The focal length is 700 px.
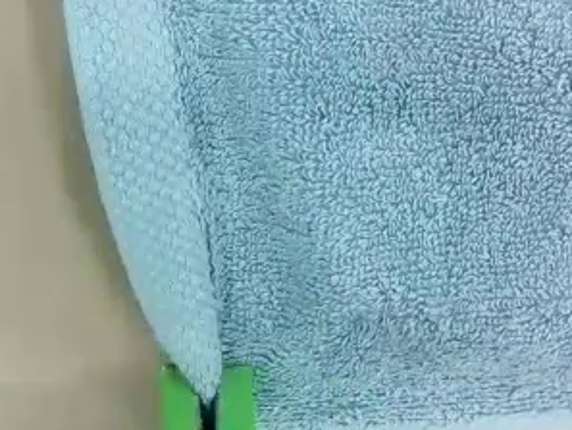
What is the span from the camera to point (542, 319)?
15.6 centimetres

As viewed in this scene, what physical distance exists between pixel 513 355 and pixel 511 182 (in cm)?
4.3

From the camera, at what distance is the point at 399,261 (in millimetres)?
145

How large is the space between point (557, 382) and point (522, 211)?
4.9 centimetres

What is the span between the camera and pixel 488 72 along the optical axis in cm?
13.5

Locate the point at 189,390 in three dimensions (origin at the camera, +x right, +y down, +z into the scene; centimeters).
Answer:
(-1.9, 3.5, 13.6)

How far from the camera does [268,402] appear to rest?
0.15m

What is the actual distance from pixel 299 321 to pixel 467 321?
1.50 inches

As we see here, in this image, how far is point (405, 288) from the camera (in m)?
0.15

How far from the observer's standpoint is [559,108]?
13.9 centimetres

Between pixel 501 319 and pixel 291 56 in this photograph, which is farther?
pixel 501 319

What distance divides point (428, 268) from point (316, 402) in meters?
0.04

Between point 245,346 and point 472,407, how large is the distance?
59 mm

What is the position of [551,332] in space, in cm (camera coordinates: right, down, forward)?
(6.4, 2.8, 15.7)

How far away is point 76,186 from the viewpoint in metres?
0.13

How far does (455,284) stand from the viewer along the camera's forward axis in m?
0.15

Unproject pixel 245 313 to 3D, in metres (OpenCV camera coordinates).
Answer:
(-0.008, 0.021, 0.145)

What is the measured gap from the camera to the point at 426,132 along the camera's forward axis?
137 millimetres

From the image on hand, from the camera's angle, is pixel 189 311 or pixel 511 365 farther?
pixel 511 365

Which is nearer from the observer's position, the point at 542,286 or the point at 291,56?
the point at 291,56

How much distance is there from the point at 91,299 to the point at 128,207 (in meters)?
0.03
